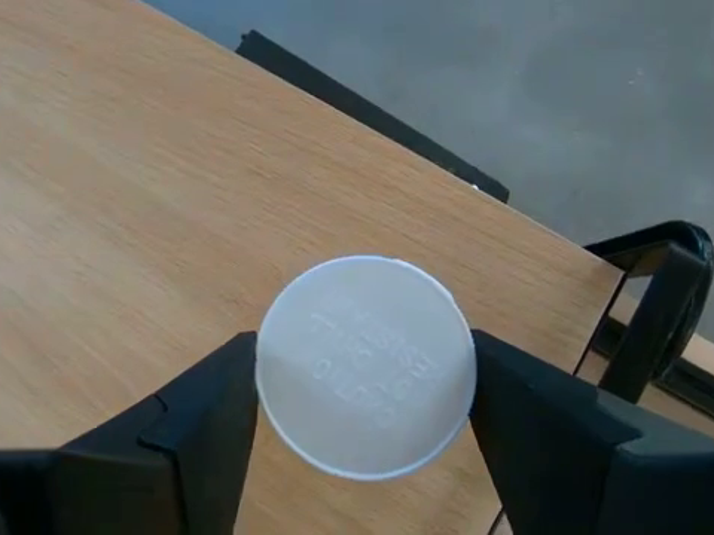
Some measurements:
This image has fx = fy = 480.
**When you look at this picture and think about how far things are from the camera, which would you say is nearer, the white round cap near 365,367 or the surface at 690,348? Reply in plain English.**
The white round cap near 365,367 is closer.

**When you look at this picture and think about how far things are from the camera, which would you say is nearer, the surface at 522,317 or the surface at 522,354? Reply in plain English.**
The surface at 522,354 is closer.

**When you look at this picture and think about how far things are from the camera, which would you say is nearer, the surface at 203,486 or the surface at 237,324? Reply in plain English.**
The surface at 203,486 is closer.

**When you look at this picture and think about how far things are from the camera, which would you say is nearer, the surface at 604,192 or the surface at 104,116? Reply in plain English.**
The surface at 104,116 is closer.

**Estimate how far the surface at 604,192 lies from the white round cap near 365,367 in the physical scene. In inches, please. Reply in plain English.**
Roughly 49.7 inches in a straight line.

